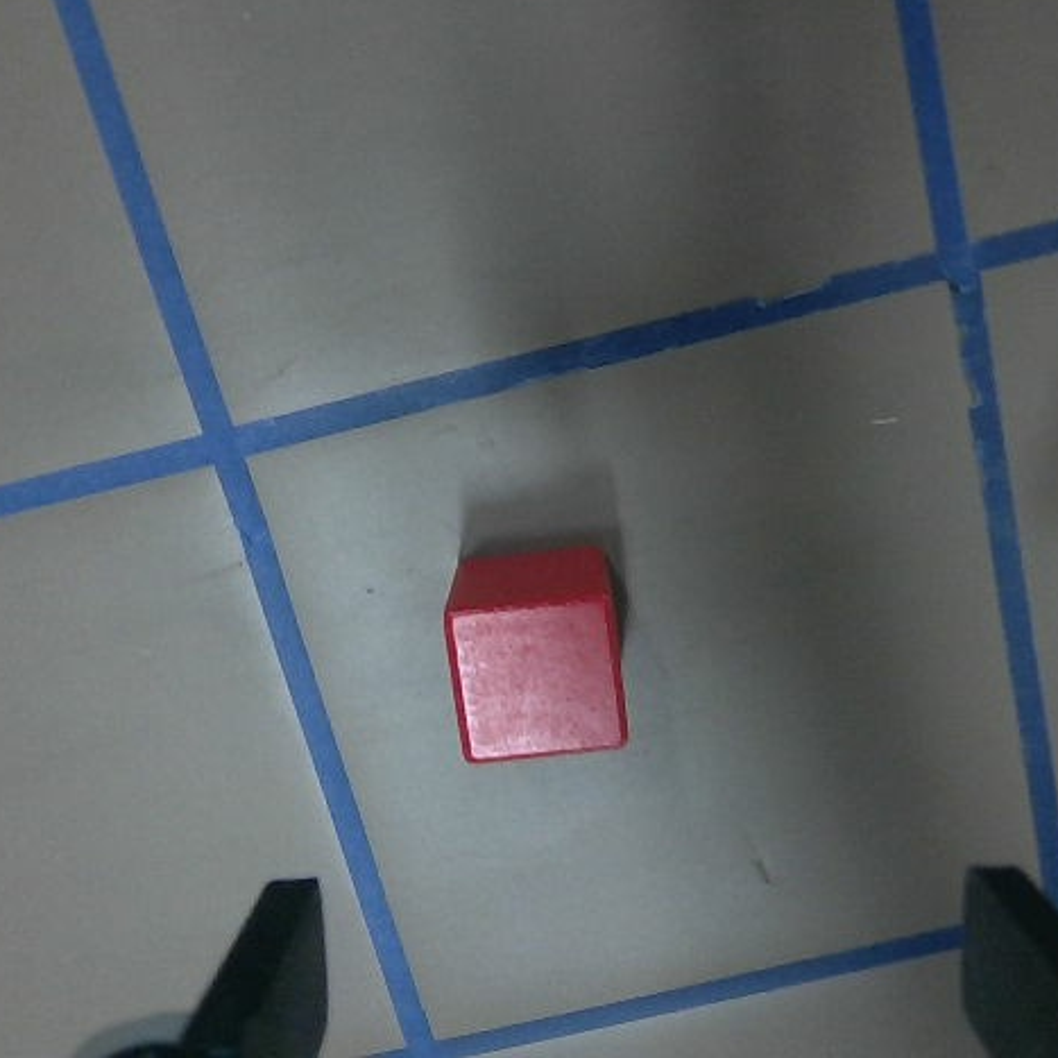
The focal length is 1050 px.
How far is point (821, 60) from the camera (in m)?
0.307
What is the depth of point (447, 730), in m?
0.361
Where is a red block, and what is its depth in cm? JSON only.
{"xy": [531, 621], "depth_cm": 29.7}
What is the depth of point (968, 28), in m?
0.305
